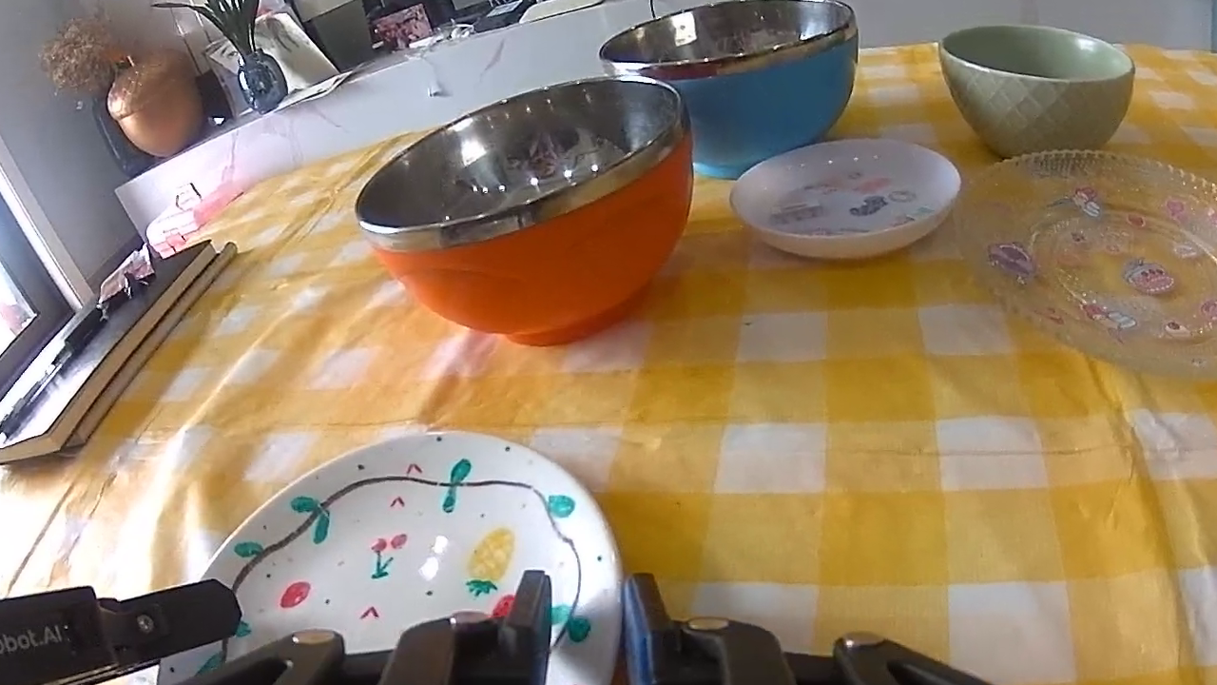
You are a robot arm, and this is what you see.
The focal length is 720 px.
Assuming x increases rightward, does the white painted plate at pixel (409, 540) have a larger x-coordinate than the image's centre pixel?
no

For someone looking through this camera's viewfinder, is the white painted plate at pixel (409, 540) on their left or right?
left

